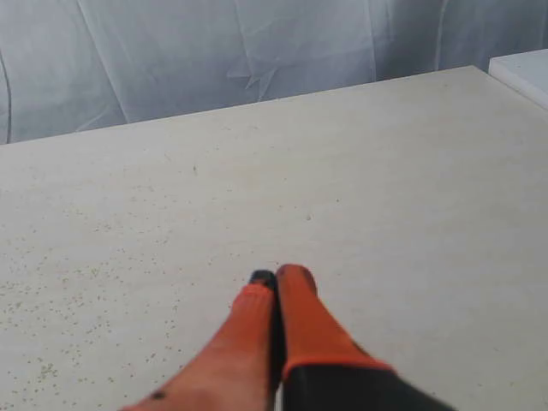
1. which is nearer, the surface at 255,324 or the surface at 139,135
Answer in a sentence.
Checking the surface at 255,324 against the surface at 139,135, the one with less depth is the surface at 255,324.
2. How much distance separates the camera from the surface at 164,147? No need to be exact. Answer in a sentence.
The surface at 164,147 has a depth from the camera of 23 inches.
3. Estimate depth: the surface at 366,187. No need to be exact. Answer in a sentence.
The range from the camera to the surface at 366,187 is 18 inches.
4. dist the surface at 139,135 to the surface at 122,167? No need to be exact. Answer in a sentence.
The straight-line distance between the surface at 139,135 and the surface at 122,167 is 4 inches.
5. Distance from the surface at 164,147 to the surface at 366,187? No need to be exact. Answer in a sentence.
A straight line from the surface at 366,187 to the surface at 164,147 would be 12 inches long.
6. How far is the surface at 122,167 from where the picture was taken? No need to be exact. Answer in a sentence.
The camera is separated from the surface at 122,167 by 22 inches.
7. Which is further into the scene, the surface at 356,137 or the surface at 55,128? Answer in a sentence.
Of the pair the surface at 356,137 and the surface at 55,128, the one farther out is the surface at 55,128.
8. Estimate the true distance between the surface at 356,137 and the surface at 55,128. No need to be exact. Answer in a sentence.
The distance from the surface at 356,137 to the surface at 55,128 is 23 inches.
